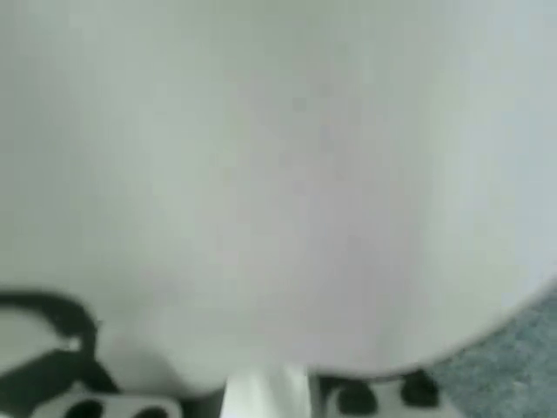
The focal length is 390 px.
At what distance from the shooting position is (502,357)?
0.13m

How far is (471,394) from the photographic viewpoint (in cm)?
14.1
